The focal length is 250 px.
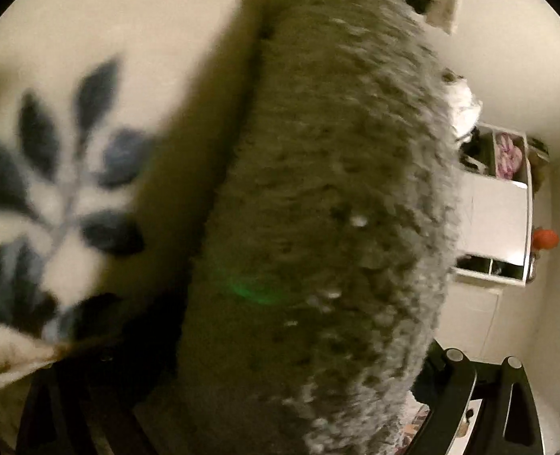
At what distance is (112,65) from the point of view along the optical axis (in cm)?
4.1

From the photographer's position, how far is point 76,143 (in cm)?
4.1

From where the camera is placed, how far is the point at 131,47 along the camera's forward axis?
0.140 feet

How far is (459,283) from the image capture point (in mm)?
2058

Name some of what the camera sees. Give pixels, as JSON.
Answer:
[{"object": "cream blanket", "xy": [89, 51]}]

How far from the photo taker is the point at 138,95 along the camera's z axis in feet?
0.17

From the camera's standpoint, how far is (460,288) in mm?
2051

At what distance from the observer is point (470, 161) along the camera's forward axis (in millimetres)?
1827

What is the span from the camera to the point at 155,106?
5.7 centimetres
